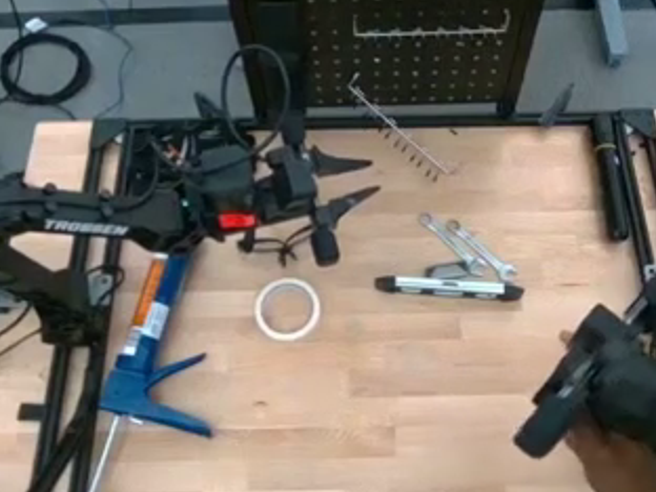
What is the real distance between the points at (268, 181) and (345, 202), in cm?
9.9
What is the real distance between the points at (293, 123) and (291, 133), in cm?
1.4
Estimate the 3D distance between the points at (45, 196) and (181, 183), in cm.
15.4
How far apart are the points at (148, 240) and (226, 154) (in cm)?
14.4
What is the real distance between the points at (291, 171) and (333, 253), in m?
0.113
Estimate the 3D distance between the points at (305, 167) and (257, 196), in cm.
7.9
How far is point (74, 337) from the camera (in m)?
0.951
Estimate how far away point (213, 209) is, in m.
0.771
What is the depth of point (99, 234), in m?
0.759
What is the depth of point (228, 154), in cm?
74.7
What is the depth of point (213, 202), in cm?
75.4
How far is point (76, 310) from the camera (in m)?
0.895
